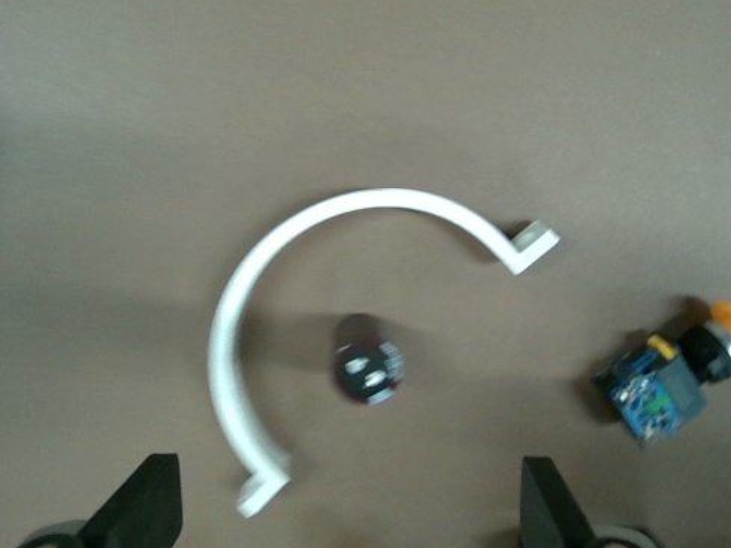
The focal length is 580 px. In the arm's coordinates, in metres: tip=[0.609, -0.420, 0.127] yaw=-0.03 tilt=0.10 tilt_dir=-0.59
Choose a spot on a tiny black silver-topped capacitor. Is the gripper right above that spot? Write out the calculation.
Tiny black silver-topped capacitor: pixel (366, 357)
Going straight down, the gripper lands at: (346, 392)
Gap right in the image ≈ 0.009 m
Gap up in the image ≈ 0.014 m
Image right, in the arm's axes = (cos(yaw), sin(yaw)) = (cos(-0.03), sin(-0.03)) = (1.000, -0.030)
Image up, in the arm's axes = (-sin(yaw), cos(yaw)) = (0.030, 1.000)
Move = gap right × image right + gap up × image up = 0.009 × (1.000, -0.030) + 0.014 × (0.030, 1.000) = (0.009, 0.014) m
Target = tip + move = (0.609, -0.420) + (0.009, 0.014) = (0.618, -0.406) m
Distance to move = √(0.009² + 0.014²) = 0.017 m
Lined up (within 0.02 m)? 0.017 < 0.02, so yes
